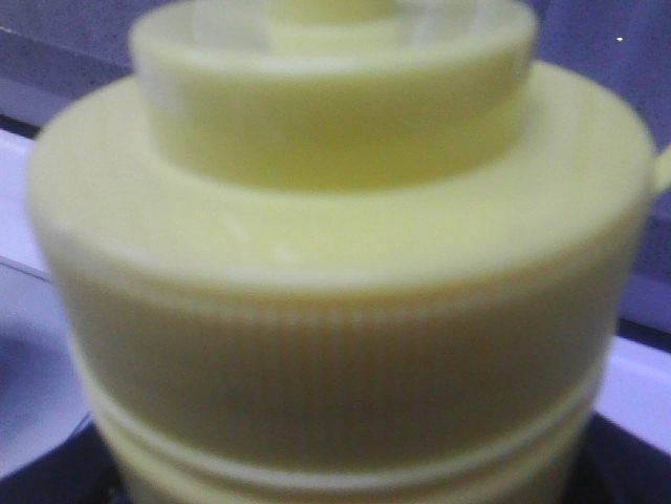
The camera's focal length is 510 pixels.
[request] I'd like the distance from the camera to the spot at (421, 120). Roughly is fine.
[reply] The spot at (421, 120) sits about 14 centimeters away.
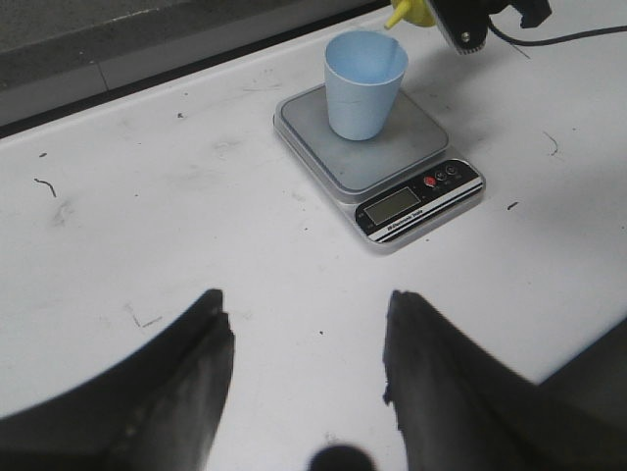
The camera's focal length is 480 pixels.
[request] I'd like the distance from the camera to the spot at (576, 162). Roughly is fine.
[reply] The spot at (576, 162) sits about 53 centimeters away.
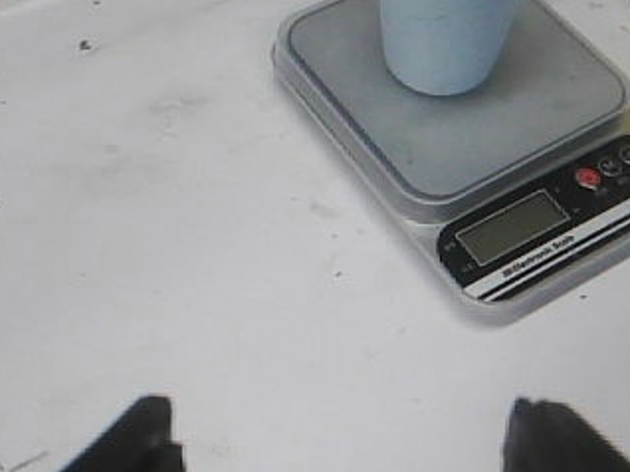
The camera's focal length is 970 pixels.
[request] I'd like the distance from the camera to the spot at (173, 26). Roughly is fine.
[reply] The spot at (173, 26) sits about 57 centimeters away.
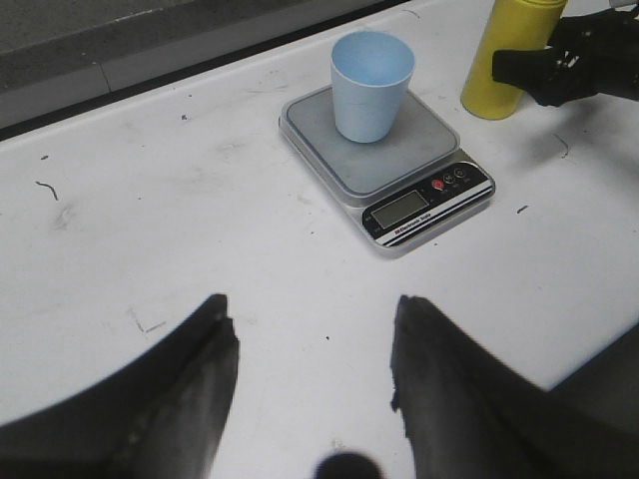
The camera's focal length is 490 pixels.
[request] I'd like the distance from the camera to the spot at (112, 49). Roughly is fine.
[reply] The spot at (112, 49) sits about 51 centimeters away.
